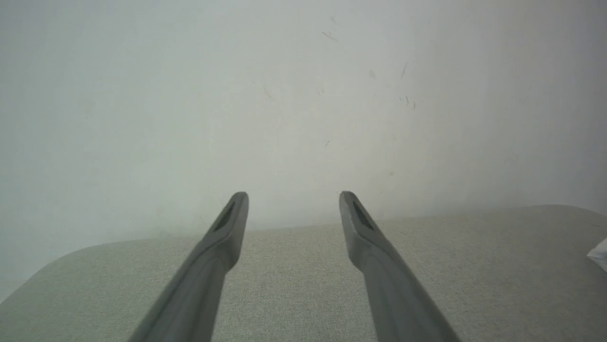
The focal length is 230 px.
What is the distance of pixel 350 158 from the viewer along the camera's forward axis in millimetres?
516

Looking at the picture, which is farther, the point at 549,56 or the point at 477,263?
the point at 549,56

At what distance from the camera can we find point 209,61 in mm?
413

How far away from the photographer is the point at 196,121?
45.3 centimetres

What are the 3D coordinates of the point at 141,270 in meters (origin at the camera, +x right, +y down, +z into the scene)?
(-0.234, 0.150, 0.332)

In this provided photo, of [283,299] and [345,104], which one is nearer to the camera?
[283,299]

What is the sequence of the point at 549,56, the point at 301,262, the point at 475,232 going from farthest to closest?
the point at 549,56
the point at 475,232
the point at 301,262

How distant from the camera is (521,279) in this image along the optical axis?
0.280 m

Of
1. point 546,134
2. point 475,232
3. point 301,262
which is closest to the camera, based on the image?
point 301,262

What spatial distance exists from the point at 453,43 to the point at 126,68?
61.0 cm

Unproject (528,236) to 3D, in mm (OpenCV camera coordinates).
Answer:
(375, 115, 367)

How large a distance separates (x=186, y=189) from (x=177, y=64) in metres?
0.255

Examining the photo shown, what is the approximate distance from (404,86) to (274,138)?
284mm

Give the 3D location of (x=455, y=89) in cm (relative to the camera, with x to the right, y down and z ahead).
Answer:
(31.9, -16.2, 47.4)

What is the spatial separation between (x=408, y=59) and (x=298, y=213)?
1.322 ft

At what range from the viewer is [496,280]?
282 mm

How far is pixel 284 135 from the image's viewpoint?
1.580 ft

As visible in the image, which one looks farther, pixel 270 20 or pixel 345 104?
pixel 345 104

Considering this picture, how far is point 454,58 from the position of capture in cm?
44.9

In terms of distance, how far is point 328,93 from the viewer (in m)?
0.456

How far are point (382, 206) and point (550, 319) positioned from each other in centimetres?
36.0

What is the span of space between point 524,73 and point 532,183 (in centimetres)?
30.5

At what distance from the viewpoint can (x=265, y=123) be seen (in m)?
0.468
